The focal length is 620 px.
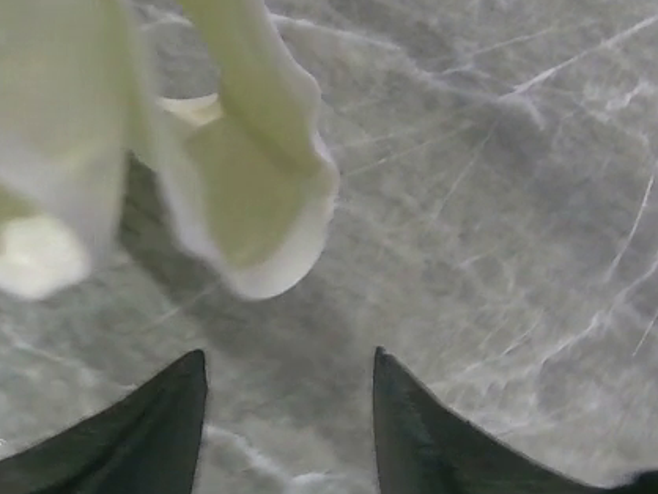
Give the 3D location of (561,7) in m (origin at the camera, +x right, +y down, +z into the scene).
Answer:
(0.110, -0.113, 0.304)

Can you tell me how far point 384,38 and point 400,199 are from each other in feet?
0.257

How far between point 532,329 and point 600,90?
0.394 ft

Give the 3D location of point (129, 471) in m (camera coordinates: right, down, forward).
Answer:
(-0.029, 0.033, 0.087)

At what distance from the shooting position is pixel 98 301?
233mm

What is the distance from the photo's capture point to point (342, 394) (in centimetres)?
23.1

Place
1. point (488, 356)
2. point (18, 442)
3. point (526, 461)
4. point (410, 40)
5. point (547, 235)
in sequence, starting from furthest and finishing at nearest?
point (410, 40)
point (547, 235)
point (488, 356)
point (18, 442)
point (526, 461)

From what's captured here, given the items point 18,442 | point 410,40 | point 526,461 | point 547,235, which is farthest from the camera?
point 410,40

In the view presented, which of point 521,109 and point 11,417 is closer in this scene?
point 11,417

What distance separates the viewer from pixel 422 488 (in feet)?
0.261

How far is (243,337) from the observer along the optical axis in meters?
0.234

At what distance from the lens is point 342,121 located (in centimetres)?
27.0

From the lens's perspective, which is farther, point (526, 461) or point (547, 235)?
point (547, 235)

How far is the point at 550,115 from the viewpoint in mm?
283

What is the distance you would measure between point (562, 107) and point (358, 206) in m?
0.107

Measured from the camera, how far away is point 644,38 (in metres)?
0.303

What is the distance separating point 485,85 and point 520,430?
151mm

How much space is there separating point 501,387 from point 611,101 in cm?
14.4

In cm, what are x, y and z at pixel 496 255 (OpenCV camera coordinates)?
(6.9, 0.4, 25.7)

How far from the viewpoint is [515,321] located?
24.9 cm

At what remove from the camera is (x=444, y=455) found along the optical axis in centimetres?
8.4

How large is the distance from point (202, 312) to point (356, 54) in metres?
0.135

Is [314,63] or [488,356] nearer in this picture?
[488,356]
